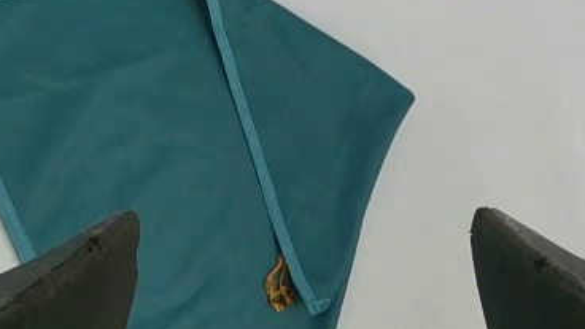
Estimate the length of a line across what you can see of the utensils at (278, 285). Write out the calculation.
Actual size ≈ 2.9 cm
Edges: (272, 268), (286, 307)
Size in the image = √((286 - 272)² + (307 - 268)²) = 41 px
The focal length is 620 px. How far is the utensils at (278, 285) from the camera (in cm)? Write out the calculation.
Depth = focal length × actual size / size in the image = 620 × 2.9 / 41 = 43.9 cm
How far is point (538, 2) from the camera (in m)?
0.687
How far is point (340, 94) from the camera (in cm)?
50.6
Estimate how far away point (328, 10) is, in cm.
52.1
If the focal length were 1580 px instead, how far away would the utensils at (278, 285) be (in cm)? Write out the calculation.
Depth = focal length × actual size / size in the image = 1580 × 2.9 / 41 = 111.8 cm
